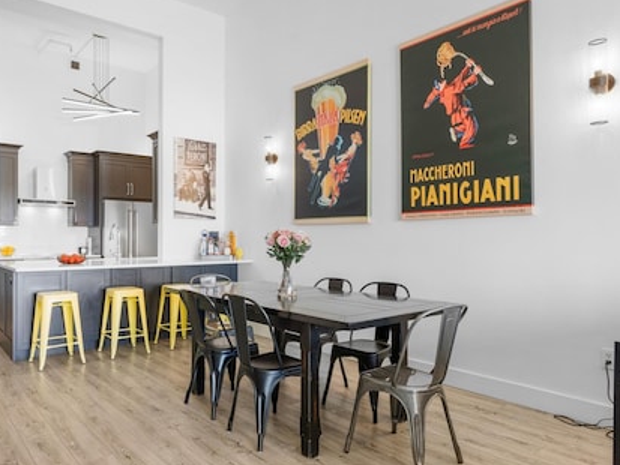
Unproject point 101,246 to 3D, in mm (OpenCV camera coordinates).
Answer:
(-3440, 234, 7799)

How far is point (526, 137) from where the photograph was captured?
11.7ft

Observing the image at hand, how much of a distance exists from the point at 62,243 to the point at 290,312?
6104 mm

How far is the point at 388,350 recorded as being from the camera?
10.7 feet

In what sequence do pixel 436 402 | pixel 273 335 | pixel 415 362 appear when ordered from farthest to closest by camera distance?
1. pixel 415 362
2. pixel 436 402
3. pixel 273 335

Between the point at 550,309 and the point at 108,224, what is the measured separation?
660 cm

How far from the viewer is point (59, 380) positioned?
12.5 ft

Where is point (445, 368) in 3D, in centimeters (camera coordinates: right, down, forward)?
(67, 69, 259)

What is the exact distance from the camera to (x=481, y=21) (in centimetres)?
380

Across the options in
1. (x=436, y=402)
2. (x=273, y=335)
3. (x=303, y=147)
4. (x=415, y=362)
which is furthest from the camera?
(x=303, y=147)

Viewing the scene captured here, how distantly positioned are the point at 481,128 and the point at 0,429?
380cm

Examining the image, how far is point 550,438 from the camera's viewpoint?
302 cm

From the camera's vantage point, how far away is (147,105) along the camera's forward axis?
27.9 feet

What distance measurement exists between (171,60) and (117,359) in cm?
353

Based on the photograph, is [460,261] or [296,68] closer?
[460,261]

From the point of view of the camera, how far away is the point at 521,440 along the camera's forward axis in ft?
9.79

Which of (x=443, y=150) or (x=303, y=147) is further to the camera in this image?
(x=303, y=147)

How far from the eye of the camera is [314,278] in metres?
5.13

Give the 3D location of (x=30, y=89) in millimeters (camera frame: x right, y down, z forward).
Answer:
(-4183, -2151, 7006)

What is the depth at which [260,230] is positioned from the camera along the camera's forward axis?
5772 mm

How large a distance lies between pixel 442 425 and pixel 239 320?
57.1 inches

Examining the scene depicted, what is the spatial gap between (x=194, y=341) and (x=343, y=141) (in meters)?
2.42

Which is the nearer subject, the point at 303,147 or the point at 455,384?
the point at 455,384
